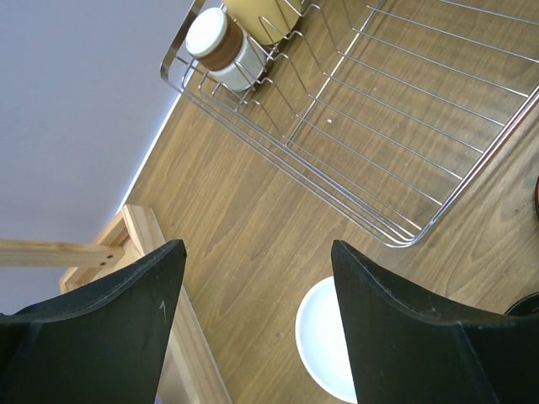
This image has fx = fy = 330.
The distance from the gripper fingertips to the rack at (x=386, y=101) is what? No need to be exact.
~12 inches
